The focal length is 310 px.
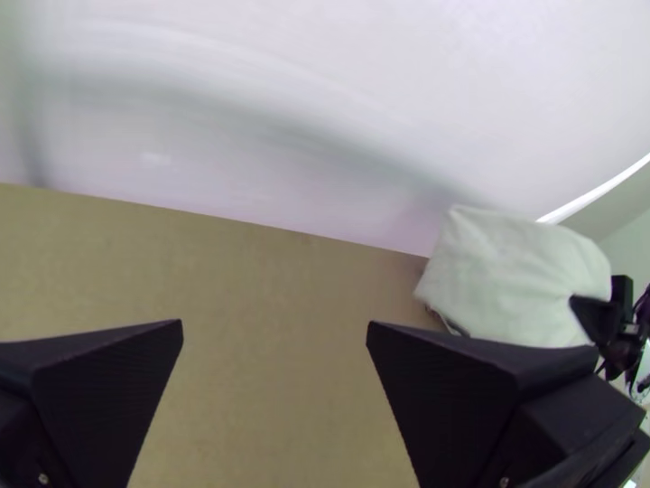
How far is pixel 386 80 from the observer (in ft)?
1.401

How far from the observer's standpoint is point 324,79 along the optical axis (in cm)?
40.7

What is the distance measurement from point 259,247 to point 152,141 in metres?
0.239

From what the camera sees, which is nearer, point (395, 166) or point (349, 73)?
point (349, 73)

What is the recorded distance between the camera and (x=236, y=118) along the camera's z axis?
16.69 inches

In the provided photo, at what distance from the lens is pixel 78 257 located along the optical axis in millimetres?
295

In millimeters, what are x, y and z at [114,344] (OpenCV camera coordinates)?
(-47, 23, 57)

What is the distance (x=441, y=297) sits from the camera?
0.609 metres

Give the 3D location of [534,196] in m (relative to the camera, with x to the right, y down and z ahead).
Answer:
(0.640, -0.141, 0.776)

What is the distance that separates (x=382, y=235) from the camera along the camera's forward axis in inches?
30.76

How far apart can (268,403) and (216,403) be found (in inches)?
2.78

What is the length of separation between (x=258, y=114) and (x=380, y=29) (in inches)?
8.72

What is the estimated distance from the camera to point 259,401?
1.174 ft

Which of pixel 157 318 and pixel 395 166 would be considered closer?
pixel 157 318

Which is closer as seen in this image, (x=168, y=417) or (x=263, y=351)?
(x=168, y=417)

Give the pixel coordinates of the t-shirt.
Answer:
(508,275)

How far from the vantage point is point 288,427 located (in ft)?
1.190

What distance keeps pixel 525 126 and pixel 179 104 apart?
0.670 meters
